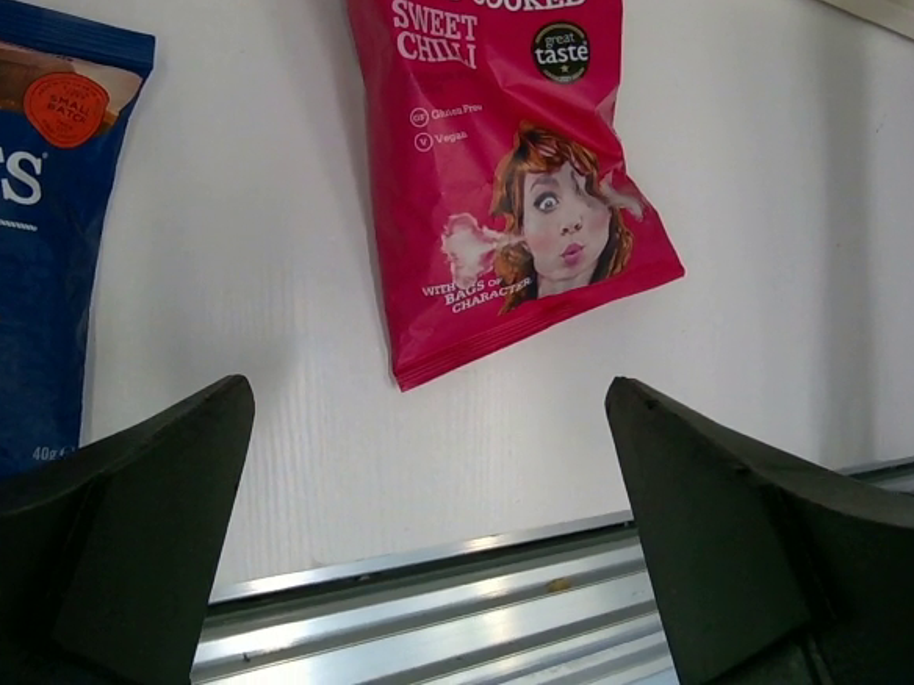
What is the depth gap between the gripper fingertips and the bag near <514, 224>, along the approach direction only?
Around 0.147 metres.
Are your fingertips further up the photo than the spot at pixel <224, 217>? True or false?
False.
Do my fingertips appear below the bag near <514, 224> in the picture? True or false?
True.
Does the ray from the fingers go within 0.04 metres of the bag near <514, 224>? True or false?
False.
